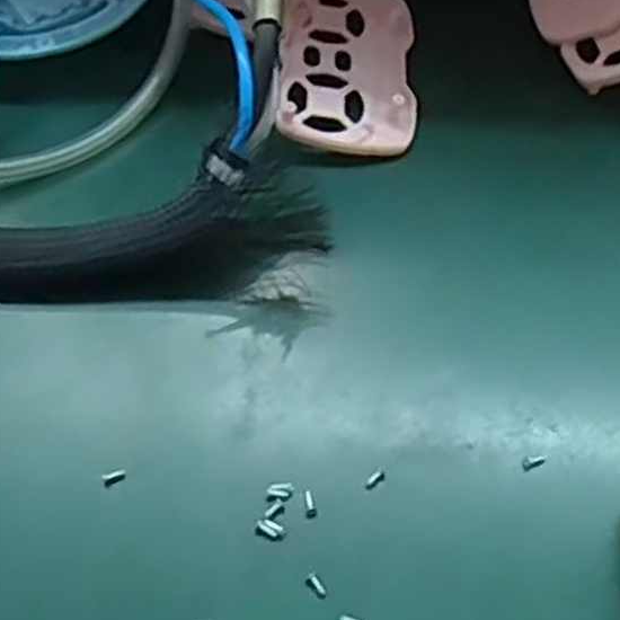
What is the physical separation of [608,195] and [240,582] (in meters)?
0.19

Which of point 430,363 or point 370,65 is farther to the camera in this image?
point 370,65

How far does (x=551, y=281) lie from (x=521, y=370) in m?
0.04

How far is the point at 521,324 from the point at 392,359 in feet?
0.15

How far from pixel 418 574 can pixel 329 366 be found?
0.07 meters

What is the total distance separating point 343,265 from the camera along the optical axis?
29.2 centimetres

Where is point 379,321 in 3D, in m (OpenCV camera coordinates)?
(0.023, 0.004, 0.281)

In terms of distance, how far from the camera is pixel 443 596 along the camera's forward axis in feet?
0.77

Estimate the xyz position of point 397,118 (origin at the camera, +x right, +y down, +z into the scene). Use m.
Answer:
(0.034, -0.073, 0.325)

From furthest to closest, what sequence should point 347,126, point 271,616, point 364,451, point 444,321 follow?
point 347,126 → point 444,321 → point 364,451 → point 271,616

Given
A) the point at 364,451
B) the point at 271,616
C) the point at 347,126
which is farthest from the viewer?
the point at 347,126

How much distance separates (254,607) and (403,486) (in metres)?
0.05

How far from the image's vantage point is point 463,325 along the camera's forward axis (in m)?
0.28

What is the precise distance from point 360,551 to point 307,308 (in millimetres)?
82

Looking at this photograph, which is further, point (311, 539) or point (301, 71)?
point (301, 71)

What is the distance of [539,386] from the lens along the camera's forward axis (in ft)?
0.88

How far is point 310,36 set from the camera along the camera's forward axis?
1.114 feet

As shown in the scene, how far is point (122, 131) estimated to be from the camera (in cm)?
32.7

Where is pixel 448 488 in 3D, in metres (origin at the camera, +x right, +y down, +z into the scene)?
(0.040, 0.052, 0.250)

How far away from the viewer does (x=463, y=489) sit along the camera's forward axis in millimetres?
250

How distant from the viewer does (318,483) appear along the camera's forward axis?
0.821ft

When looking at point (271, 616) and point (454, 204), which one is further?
point (454, 204)

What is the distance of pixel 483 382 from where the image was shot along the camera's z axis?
0.885 ft
